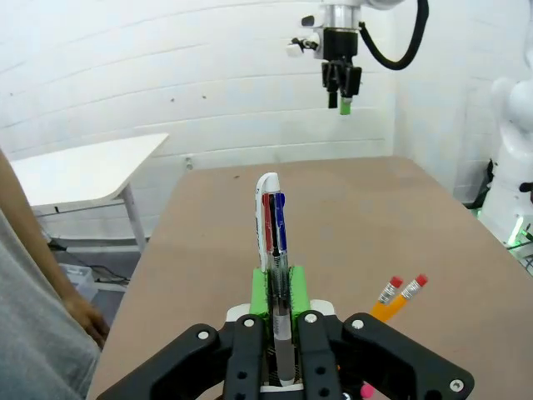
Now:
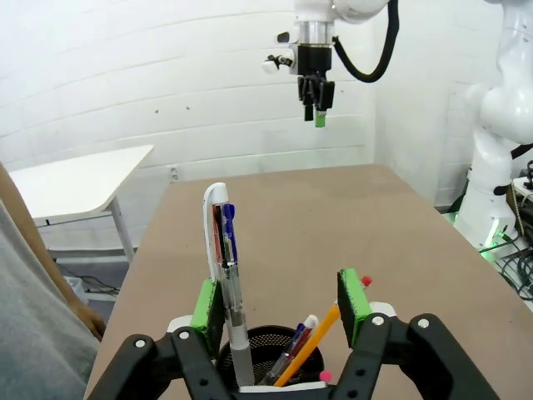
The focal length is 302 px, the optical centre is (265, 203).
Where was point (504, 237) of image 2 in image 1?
[527, 235]
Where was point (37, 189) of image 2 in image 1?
[47, 176]
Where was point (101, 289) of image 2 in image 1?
[111, 279]
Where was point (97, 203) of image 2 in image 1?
[109, 191]
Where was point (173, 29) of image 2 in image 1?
[190, 17]
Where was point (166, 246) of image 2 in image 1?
[181, 235]
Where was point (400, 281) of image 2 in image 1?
[431, 278]
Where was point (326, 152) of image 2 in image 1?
[344, 144]
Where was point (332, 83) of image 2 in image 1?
[359, 69]
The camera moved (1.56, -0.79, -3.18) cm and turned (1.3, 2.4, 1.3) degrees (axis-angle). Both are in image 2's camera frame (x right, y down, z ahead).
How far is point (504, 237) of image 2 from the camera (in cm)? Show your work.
Same point in image 1: (527, 235)
Lens distortion: too large to triangulate
Estimated depth ~ 58.1 cm
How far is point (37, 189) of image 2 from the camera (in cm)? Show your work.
Same point in image 1: (47, 176)
Lens distortion: too large to triangulate
Estimated depth ~ 85.3 cm
